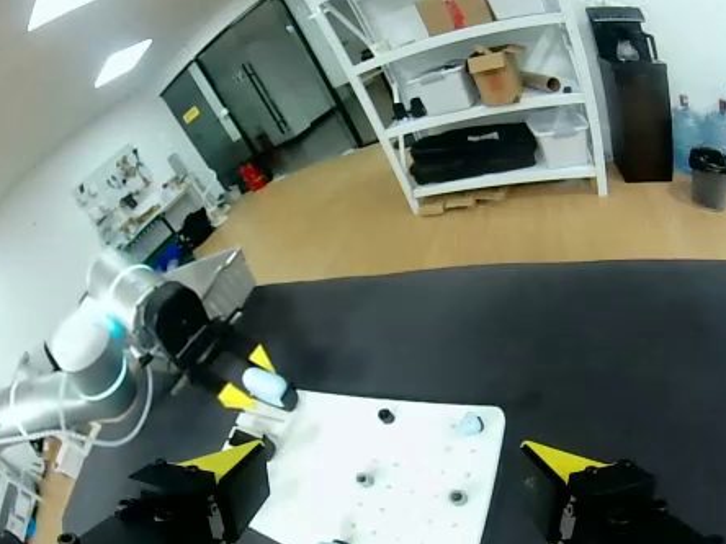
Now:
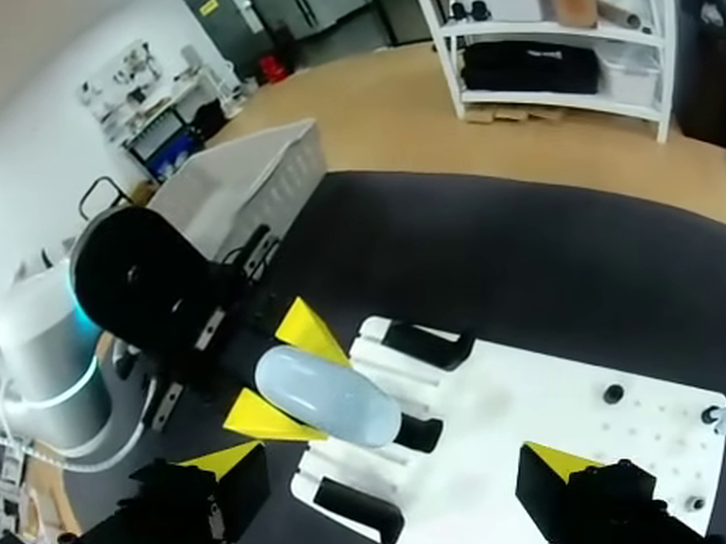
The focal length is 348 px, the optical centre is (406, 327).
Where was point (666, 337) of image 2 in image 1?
[451, 372]
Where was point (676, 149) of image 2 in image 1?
[618, 198]
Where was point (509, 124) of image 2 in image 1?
[459, 212]
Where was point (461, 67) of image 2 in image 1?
[410, 165]
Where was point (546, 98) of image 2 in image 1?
[489, 180]
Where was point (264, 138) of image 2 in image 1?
[212, 262]
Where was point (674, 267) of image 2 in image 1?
[473, 315]
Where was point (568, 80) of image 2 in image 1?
[506, 158]
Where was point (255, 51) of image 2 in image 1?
[236, 160]
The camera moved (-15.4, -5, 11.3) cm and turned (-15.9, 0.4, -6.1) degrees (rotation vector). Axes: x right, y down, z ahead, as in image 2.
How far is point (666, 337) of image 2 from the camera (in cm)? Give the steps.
Same point in image 1: (451, 372)
Lens distortion: too large to triangulate
Depth: about 20.5 cm
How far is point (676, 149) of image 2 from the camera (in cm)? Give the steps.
Same point in image 1: (618, 198)
Lens distortion: too large to triangulate
Depth: about 114.6 cm
